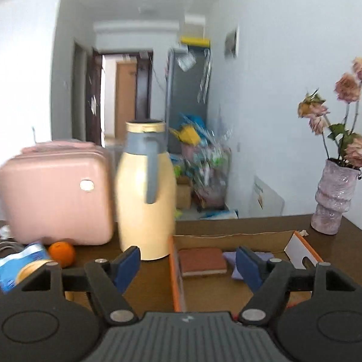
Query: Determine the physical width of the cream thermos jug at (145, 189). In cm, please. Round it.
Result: 13 centimeters
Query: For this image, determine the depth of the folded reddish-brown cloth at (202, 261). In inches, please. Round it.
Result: 19 inches
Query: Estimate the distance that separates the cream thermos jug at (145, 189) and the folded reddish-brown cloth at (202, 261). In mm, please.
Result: 204 millimeters
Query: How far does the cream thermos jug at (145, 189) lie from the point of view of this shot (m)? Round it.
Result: 0.42 meters
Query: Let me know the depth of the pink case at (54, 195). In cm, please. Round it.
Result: 45 centimeters
